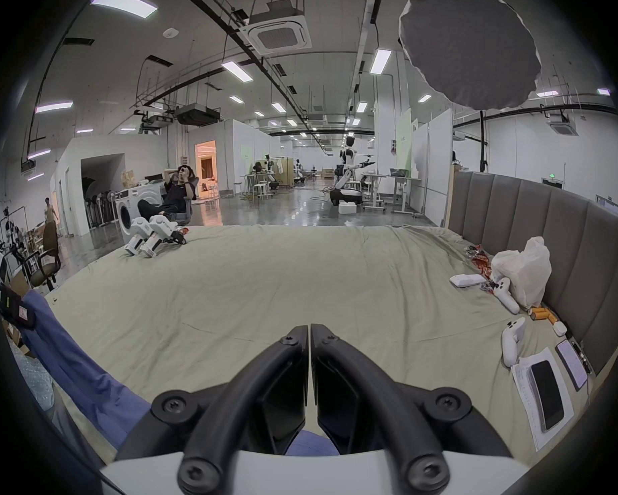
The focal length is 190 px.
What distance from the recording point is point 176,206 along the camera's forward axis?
69.93 inches

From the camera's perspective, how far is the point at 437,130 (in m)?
2.085

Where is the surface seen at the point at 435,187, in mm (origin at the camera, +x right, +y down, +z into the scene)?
(1995, -941, 2494)

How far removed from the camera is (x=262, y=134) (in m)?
6.284

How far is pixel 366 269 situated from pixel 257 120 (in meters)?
7.752

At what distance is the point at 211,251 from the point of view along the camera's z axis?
737mm

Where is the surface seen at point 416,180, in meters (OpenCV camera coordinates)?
(2.134, -1.324, 3.230)

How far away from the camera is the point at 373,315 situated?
1.263ft

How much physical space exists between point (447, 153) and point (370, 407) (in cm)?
295.2

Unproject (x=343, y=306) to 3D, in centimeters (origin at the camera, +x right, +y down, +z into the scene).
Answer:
(7.8, 13.6, 41.8)

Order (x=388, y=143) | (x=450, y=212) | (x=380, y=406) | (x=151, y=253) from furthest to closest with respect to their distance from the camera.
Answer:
(x=388, y=143) > (x=450, y=212) > (x=151, y=253) > (x=380, y=406)

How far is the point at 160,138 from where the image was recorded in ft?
16.216

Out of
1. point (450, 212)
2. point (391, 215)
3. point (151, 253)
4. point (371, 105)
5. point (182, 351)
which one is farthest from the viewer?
point (371, 105)

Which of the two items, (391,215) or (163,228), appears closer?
(163,228)

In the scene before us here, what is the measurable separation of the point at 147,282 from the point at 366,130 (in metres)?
7.482

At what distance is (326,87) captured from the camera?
207.73 inches

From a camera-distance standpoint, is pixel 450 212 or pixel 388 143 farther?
pixel 388 143

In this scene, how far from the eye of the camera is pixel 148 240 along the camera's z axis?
693 millimetres

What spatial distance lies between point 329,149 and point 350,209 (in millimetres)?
4031

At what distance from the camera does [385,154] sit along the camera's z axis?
4861 mm

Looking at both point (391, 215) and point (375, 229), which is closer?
point (375, 229)

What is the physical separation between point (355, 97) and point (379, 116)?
5.442ft

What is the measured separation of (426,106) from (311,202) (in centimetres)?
540.3
